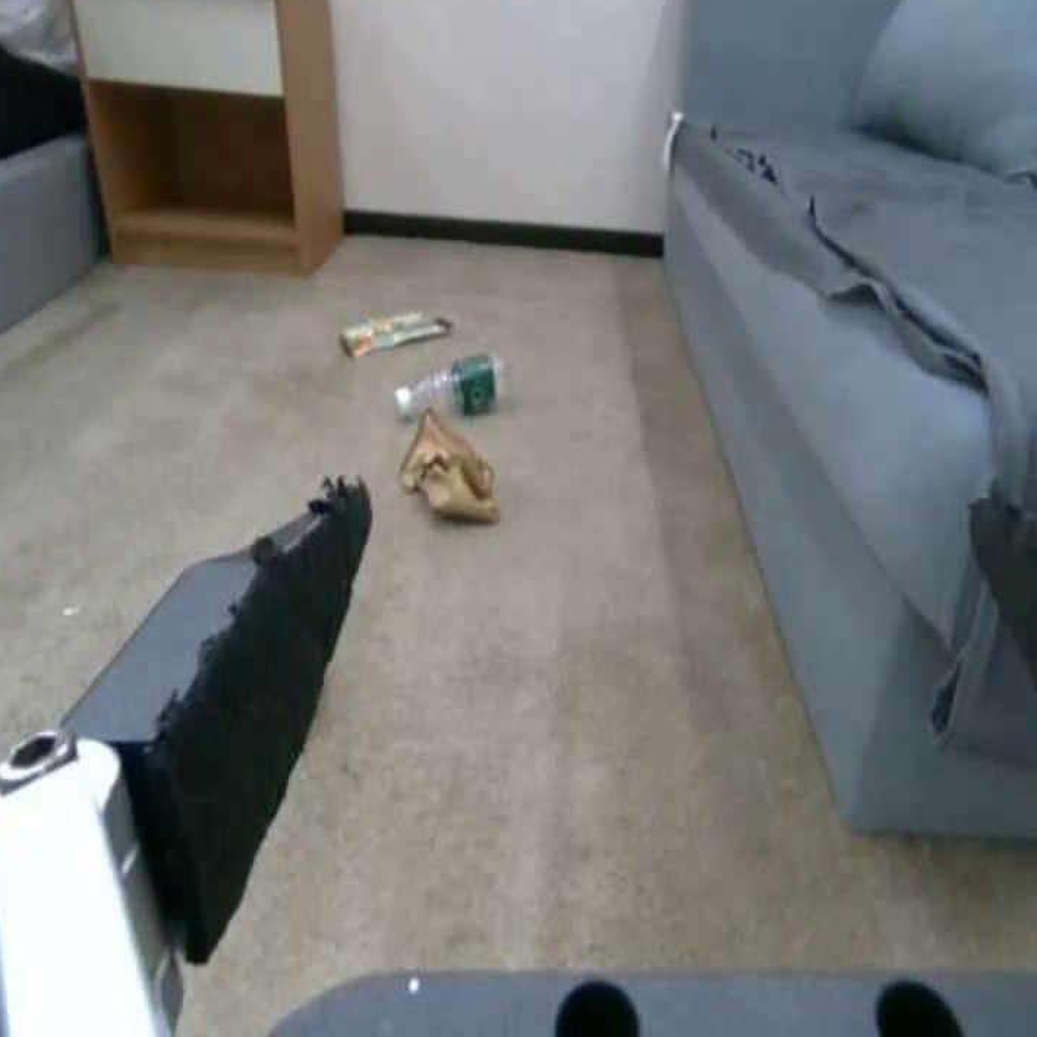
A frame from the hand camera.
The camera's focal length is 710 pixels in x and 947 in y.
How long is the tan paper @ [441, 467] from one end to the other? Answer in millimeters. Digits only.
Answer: 156
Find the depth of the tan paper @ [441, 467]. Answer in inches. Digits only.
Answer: 35.6
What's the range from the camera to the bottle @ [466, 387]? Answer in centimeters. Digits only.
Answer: 108.9
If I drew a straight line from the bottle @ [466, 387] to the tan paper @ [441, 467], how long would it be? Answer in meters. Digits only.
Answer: 0.210
